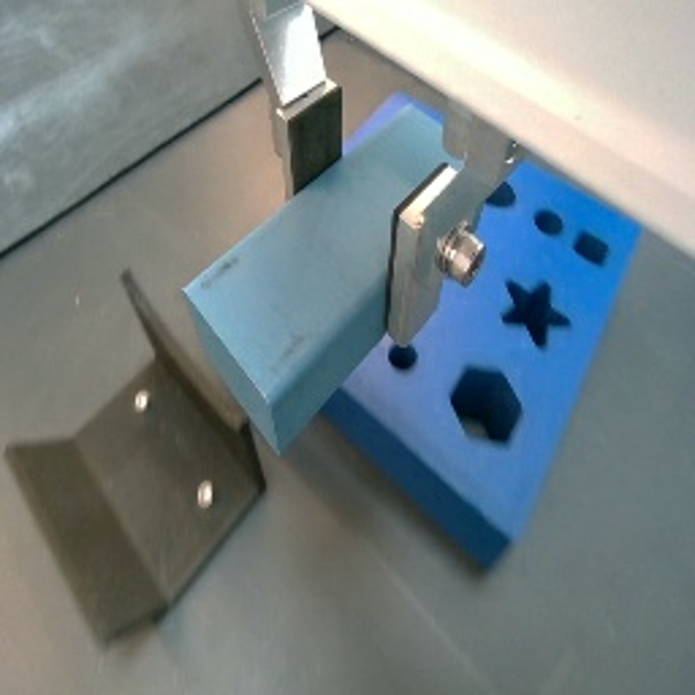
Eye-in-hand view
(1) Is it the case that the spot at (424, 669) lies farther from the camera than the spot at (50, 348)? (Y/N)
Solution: N
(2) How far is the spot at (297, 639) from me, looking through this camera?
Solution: 24.4 cm
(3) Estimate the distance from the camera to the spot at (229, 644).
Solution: 24.2 cm
